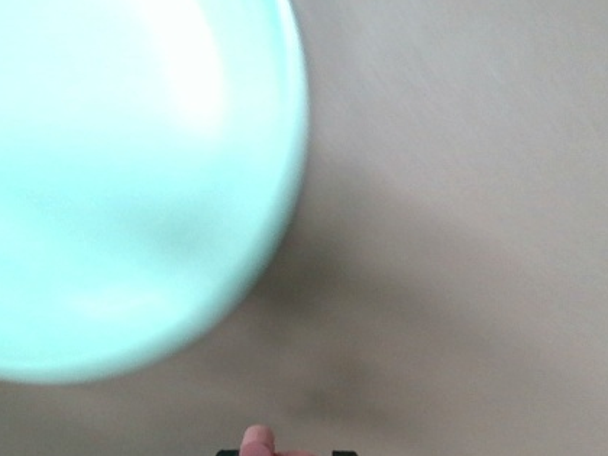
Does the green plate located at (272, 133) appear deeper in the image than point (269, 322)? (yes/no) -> no
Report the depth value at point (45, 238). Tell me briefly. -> Approximately 22 cm.
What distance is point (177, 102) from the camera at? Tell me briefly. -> Depth: 21 cm.
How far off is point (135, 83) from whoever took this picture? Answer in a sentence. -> I'd estimate 21 cm.
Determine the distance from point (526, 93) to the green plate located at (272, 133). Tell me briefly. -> About 9 cm.
